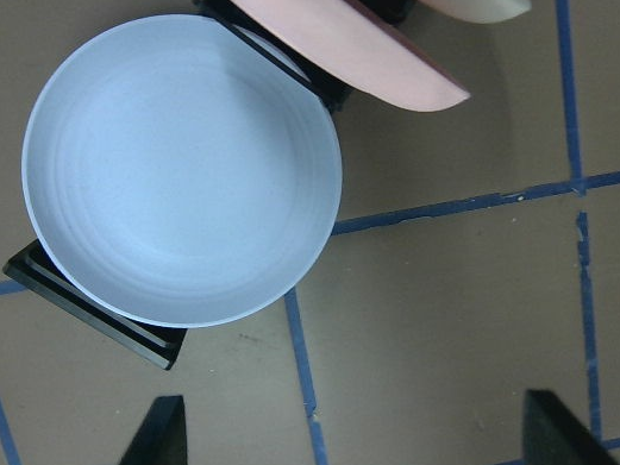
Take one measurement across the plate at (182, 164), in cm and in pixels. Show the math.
Actual size ≈ 20.2 cm
Edges: (49, 81), (304, 273)
Size in the image = sqrt((304 - 49)^2 + (273 - 81)^2) = 319 px
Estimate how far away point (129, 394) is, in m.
0.442
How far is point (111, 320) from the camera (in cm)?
36.1
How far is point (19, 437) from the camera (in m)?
0.440
